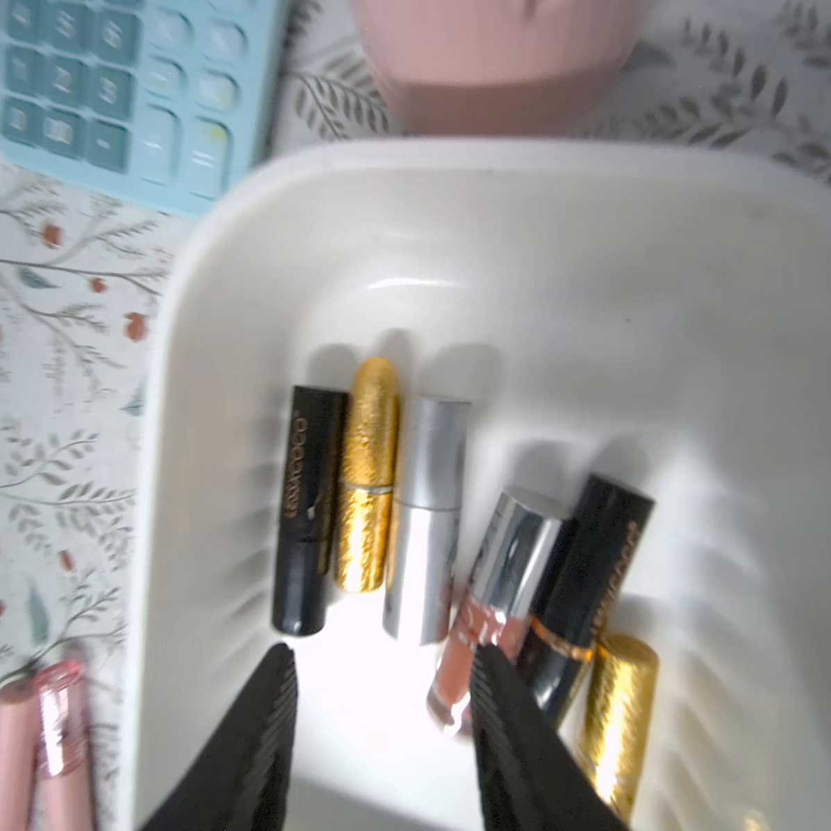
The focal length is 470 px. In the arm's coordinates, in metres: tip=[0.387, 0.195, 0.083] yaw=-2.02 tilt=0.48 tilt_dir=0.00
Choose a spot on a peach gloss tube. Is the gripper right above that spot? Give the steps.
Peach gloss tube: pixel (495, 597)
Going straight down, the gripper lands at: (430, 573)
Error right in the image: about 0.020 m
Error up in the image: about -0.005 m
Image right, in the arm's axes = (cos(yaw), sin(yaw)) = (cos(-2.02), sin(-2.02)) = (-0.434, -0.901)
Image up, in the arm's axes = (-sin(yaw), cos(yaw)) = (0.901, -0.434)
Move = error right * image right + error up * image up = 0.020 * (-0.434, -0.901) + (-0.005) * (0.901, -0.434) = (-0.013, -0.016) m
New position = tip + move = (0.387, 0.195) + (-0.013, -0.016) = (0.374, 0.179) m
Distance to move = sqrt((-0.013)^2 + (-0.016)^2) = 0.021 m
Lined up (within 0.02 m)? 0.021 >= 0.02, so no
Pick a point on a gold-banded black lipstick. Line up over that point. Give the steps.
Gold-banded black lipstick: pixel (588, 576)
Going straight down, the gripper lands at: (430, 573)
Error right in the image: about 0.046 m
Error up in the image: about 0.004 m
Image right, in the arm's axes = (cos(yaw), sin(yaw)) = (cos(-2.02), sin(-2.02)) = (-0.434, -0.901)
Image up, in the arm's axes = (-sin(yaw), cos(yaw)) = (0.901, -0.434)
Move = error right * image right + error up * image up = 0.046 * (-0.434, -0.901) + 0.004 * (0.901, -0.434) = (-0.016, -0.043) m
New position = tip + move = (0.387, 0.195) + (-0.016, -0.043) = (0.371, 0.152) m
Distance to move = sqrt((-0.016)^2 + (-0.043)^2) = 0.046 m
Lined up before moving (within 0.02 m)? 0.046 >= 0.02, so no
